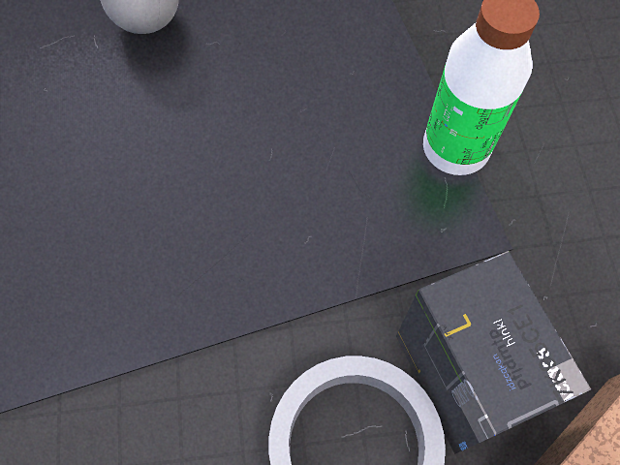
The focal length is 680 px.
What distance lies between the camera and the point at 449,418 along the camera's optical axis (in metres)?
0.376

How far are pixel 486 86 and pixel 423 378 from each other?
17.1 cm

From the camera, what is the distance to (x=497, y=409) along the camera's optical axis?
12.42 inches

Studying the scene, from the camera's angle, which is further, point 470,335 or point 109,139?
point 109,139

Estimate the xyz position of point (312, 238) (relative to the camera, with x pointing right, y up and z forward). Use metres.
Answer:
(0.002, -0.004, 0.449)

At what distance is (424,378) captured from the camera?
0.396 meters

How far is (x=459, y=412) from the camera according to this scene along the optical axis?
35.3cm

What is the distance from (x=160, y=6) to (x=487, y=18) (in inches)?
9.49

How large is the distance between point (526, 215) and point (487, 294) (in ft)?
0.464

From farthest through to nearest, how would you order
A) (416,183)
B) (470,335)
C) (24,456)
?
(416,183) → (24,456) → (470,335)

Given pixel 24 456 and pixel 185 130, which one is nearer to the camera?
pixel 24 456

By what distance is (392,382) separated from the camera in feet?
1.281

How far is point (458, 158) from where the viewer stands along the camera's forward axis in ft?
1.469

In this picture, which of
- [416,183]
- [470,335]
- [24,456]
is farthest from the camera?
[416,183]

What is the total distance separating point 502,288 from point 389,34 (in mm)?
254

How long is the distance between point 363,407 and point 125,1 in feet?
1.039

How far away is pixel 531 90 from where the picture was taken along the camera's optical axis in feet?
1.637

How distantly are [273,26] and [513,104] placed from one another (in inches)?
8.14

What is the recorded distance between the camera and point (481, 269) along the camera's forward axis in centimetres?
34.3

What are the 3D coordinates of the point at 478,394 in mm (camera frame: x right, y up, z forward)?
(79, -76, 318)

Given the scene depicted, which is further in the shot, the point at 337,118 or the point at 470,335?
the point at 337,118

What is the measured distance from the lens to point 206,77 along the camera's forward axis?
0.500 meters

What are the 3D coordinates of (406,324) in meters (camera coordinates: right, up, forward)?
(0.055, -0.053, 0.388)
